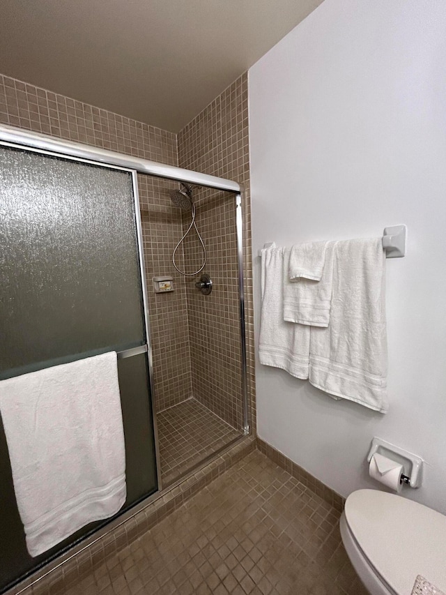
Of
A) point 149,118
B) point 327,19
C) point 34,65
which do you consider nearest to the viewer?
point 327,19

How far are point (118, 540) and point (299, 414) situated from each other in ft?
3.23

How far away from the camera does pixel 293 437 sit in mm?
1342

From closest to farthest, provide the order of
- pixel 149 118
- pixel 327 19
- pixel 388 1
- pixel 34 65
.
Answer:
1. pixel 388 1
2. pixel 327 19
3. pixel 34 65
4. pixel 149 118

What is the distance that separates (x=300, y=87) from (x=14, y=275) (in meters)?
1.39

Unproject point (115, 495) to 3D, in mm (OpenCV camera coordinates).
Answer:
(-442, 813, 990)

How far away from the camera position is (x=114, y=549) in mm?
1029

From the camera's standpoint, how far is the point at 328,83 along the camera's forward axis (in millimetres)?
989

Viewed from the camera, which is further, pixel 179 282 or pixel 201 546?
pixel 179 282

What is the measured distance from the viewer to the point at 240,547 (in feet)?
3.40

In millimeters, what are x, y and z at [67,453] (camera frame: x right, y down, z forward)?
(-574, 575, 889)

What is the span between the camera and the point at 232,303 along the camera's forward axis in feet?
5.28

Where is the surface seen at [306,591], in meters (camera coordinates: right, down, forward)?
(0.31, 1.08, 0.88)

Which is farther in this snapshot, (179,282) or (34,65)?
(179,282)

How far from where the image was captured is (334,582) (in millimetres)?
904

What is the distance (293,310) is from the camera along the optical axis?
1.13 metres

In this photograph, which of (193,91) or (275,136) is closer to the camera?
(275,136)

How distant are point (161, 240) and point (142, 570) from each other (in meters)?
1.85

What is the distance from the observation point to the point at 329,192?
40.9 inches

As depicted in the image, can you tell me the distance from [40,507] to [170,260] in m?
1.58

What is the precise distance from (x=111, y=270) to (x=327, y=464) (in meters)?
1.36

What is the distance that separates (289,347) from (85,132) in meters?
1.84

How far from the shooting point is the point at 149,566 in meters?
0.98
